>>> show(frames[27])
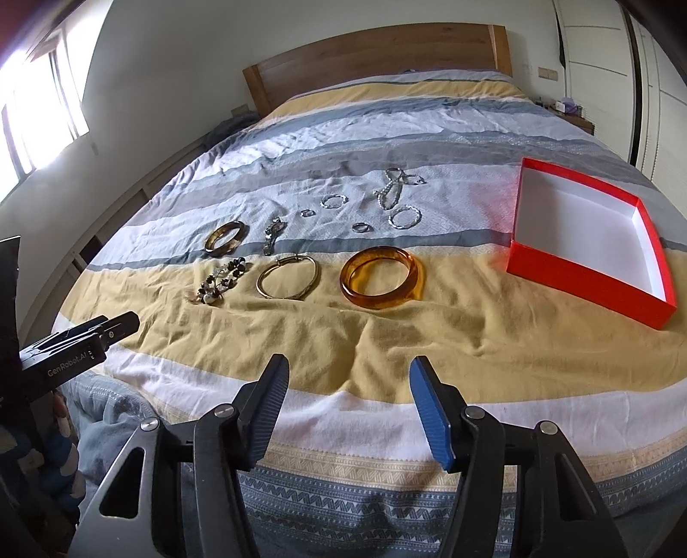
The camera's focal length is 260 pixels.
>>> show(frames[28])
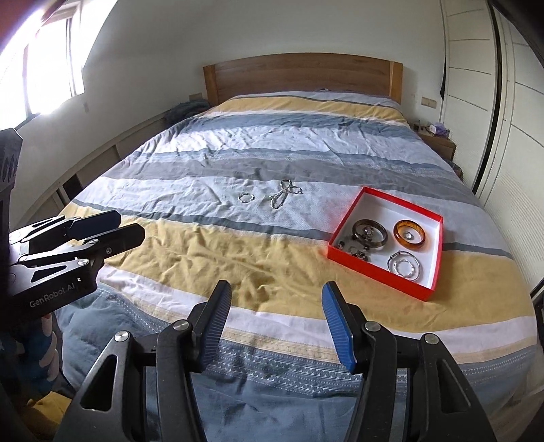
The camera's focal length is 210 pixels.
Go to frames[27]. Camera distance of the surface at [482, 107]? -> 717 mm
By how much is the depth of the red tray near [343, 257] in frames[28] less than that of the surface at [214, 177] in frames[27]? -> 387 mm
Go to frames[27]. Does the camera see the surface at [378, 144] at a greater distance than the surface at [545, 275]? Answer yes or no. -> Yes
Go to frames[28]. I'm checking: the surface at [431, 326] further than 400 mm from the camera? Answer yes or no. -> No
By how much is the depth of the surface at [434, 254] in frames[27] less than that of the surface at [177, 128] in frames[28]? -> 955 mm
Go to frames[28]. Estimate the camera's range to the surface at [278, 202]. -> 500 mm
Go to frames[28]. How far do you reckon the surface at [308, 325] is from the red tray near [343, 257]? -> 129 mm
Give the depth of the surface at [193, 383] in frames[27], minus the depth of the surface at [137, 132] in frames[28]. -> -1259 mm
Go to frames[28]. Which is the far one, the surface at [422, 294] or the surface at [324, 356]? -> The surface at [422, 294]
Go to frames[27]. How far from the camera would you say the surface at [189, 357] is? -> 237 mm
